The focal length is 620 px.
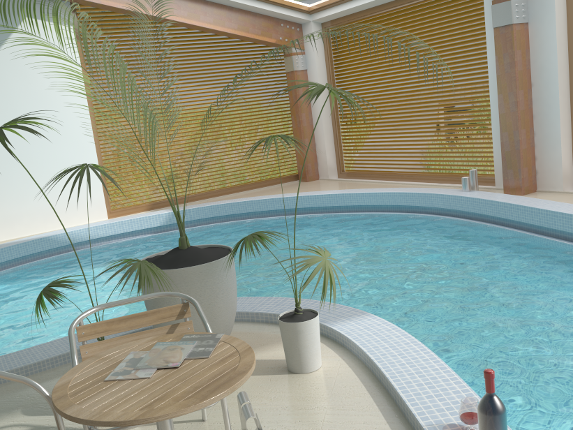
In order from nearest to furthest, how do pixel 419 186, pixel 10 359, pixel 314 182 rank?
1. pixel 10 359
2. pixel 419 186
3. pixel 314 182

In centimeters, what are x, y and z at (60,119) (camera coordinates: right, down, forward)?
(-372, -157, 1007)

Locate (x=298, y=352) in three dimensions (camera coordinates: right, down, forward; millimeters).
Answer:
(69, 809, 3629)

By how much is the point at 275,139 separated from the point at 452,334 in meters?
2.05

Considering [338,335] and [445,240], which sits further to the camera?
[445,240]

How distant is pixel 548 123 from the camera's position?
8080mm

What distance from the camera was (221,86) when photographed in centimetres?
1212

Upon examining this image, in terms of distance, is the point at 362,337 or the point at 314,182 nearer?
the point at 362,337

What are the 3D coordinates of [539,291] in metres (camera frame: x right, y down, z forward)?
(2.15, 0.65, 5.33)

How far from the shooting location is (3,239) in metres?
9.74

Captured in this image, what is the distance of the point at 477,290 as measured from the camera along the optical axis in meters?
5.56

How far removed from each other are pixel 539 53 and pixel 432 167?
8.91 m

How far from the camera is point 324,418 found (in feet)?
10.2

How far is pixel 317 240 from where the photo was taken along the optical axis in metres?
8.30

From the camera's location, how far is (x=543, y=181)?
8.31 m

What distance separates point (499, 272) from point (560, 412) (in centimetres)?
268

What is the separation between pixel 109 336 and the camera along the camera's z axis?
4463mm

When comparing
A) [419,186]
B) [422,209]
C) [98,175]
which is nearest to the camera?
[98,175]

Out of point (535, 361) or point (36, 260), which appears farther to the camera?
point (36, 260)

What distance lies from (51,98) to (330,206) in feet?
16.0

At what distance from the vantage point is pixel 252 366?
208 cm

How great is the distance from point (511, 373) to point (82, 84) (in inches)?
336

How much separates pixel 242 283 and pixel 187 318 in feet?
11.9
